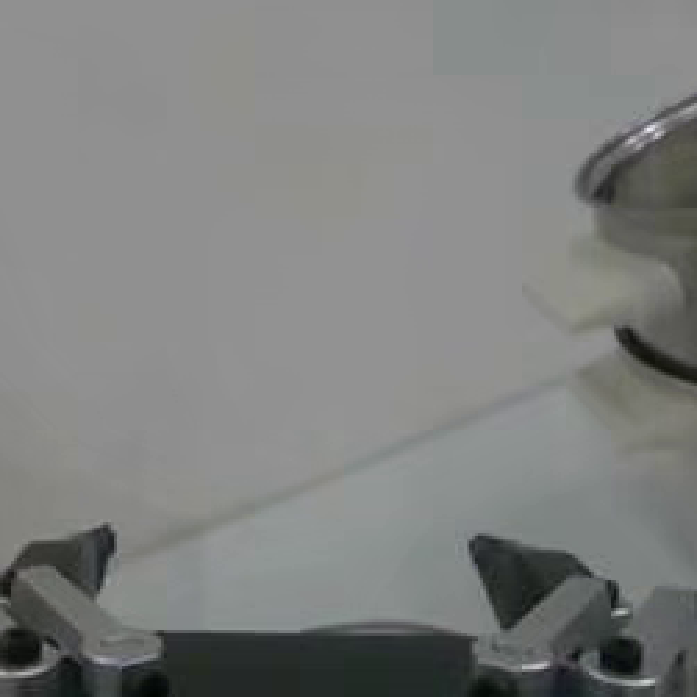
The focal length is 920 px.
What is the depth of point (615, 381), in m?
0.421
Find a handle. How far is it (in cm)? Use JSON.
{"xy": [603, 290], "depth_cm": 37.3}
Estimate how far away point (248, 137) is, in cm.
68.1
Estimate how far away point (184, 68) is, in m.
0.666
